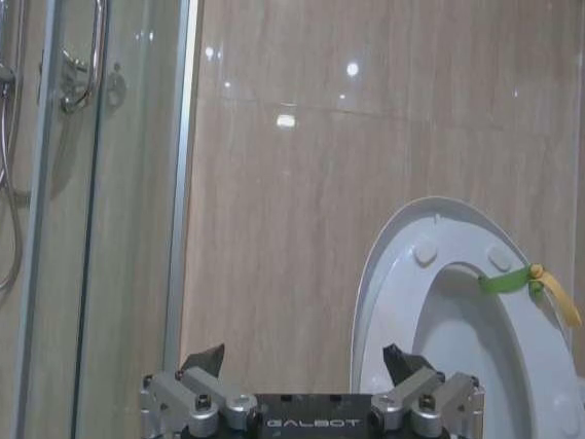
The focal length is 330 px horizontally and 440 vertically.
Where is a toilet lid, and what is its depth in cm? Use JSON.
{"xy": [509, 333], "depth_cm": 56.4}
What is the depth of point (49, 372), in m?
0.480
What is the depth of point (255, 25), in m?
0.919
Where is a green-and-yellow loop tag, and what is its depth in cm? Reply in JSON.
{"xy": [532, 277], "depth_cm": 55.3}
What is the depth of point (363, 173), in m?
0.905
